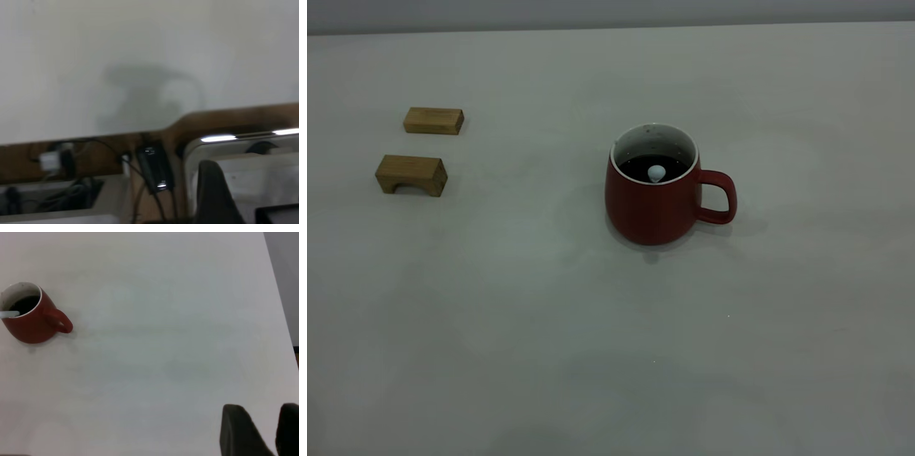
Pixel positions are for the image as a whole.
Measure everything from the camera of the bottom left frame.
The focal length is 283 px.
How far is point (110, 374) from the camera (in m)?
0.516
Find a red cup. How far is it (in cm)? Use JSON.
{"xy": [33, 323], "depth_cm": 50.8}
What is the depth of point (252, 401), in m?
0.483
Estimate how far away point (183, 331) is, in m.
0.559
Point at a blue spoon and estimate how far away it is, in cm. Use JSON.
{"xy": [8, 314], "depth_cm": 50.4}
